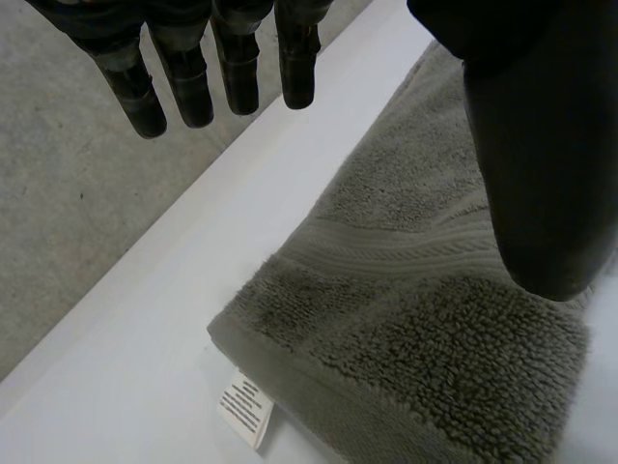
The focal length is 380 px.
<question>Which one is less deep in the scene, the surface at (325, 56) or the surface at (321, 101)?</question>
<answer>The surface at (321, 101)</answer>
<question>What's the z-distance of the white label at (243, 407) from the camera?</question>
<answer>~18.4 centimetres</answer>
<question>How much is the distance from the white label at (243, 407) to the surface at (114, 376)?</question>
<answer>~18.2 centimetres</answer>
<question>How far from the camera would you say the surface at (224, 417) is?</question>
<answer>~20.2 centimetres</answer>
